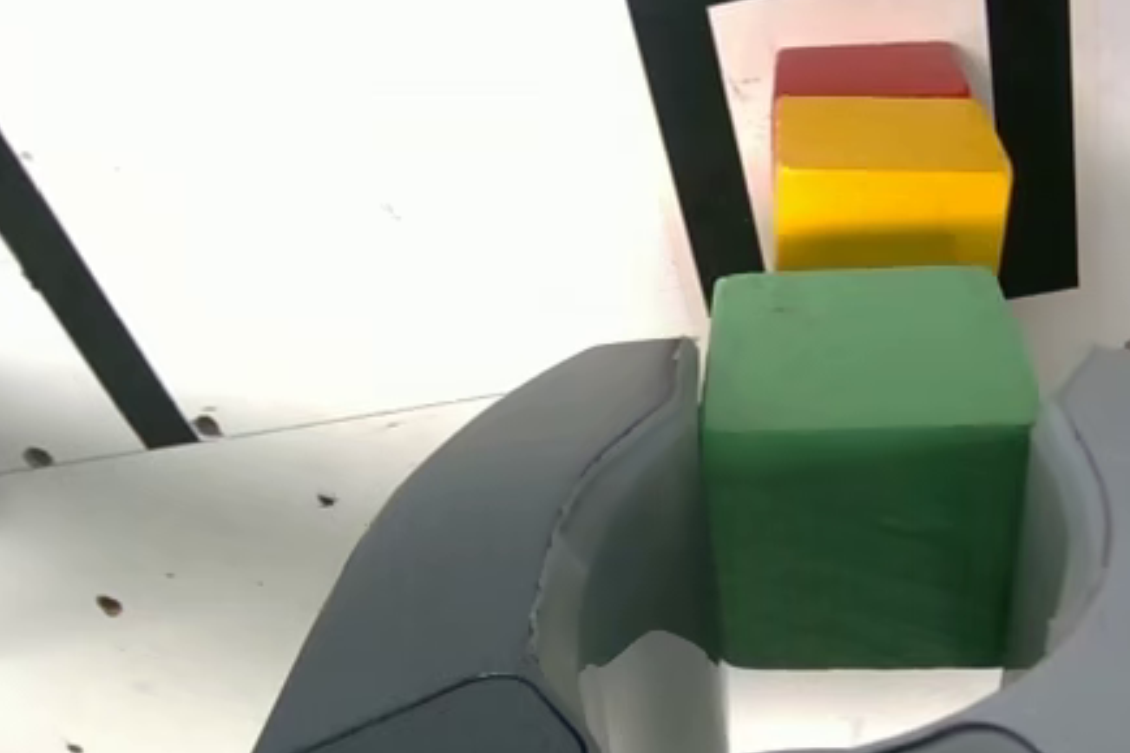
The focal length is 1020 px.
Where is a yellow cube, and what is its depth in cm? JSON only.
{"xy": [889, 183], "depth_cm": 16.8}
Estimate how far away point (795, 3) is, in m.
0.230
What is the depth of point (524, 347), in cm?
29.0
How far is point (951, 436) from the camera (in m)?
0.106
